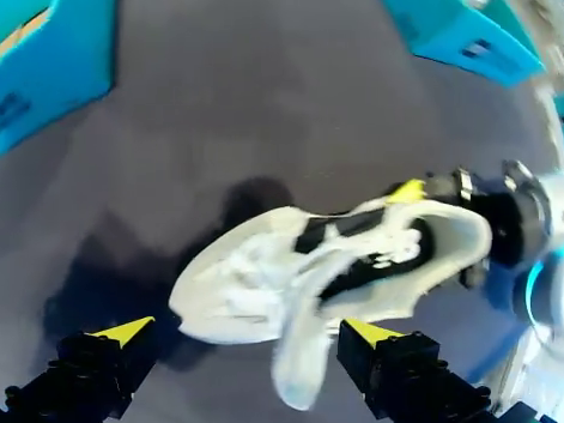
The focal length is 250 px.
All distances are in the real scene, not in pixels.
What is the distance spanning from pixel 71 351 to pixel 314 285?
0.151 m

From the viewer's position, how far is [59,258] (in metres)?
0.203

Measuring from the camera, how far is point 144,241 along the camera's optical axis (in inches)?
8.88

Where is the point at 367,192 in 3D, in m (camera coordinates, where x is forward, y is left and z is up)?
(0.270, -0.095, 0.022)

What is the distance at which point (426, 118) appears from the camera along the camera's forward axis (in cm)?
29.2

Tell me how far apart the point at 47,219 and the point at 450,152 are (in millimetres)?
534

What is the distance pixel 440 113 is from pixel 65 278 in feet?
1.762

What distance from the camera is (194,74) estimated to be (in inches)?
9.37

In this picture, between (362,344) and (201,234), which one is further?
(201,234)

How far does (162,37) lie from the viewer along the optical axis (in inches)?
9.09

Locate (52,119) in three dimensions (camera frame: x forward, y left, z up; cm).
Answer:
(19.8, 27.4, 12.2)

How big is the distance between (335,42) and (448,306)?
1.285ft

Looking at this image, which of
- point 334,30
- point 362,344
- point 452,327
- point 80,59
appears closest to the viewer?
point 362,344

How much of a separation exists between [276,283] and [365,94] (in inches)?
9.53

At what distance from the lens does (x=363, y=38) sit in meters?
0.279

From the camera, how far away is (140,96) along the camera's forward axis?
0.742 ft

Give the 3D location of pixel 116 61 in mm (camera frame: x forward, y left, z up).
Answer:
(219, 191, 188)

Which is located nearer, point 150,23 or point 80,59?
point 80,59

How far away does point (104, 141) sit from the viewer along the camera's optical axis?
21.8 cm

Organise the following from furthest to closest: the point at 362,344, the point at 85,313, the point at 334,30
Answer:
the point at 334,30, the point at 85,313, the point at 362,344

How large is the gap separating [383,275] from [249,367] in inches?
6.88

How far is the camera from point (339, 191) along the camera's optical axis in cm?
26.4

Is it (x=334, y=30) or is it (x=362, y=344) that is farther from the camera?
(x=334, y=30)
